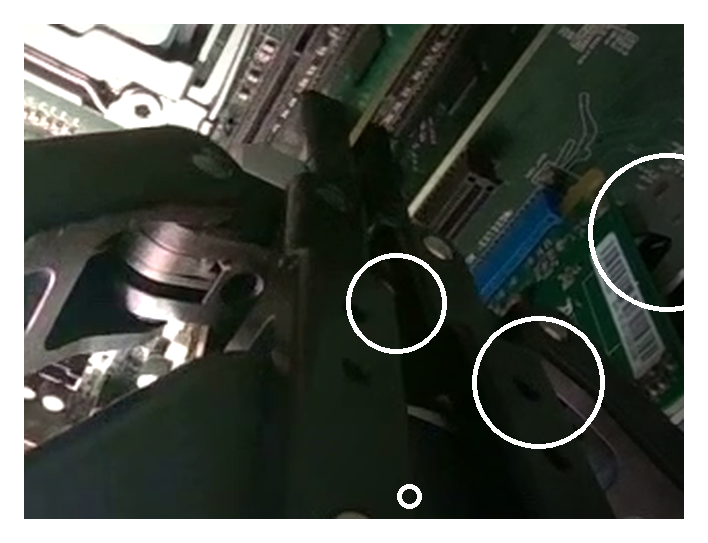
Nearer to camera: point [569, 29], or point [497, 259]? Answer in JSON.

{"estimate": "point [569, 29]"}

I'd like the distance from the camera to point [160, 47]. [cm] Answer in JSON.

{"estimate_cm": 16.6}

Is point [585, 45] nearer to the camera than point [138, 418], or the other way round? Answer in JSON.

{"estimate": "point [138, 418]"}

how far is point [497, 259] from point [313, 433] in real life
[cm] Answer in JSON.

{"estimate_cm": 12.8}

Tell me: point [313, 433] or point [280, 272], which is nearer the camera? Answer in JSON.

{"estimate": "point [313, 433]"}

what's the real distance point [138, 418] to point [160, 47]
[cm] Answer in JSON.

{"estimate_cm": 11.0}

